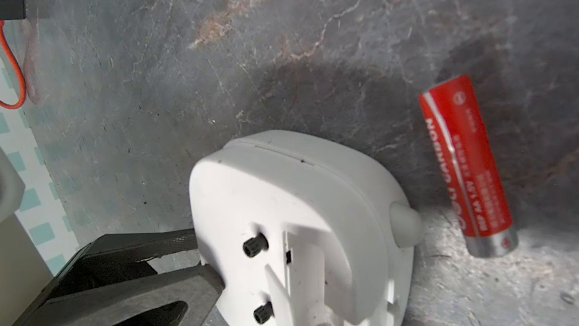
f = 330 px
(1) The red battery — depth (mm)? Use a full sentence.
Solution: Along the camera's viewing axis, the red battery is 87 millimeters out.
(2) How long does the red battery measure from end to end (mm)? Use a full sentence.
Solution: The actual length of the red battery is close to 47 millimeters.
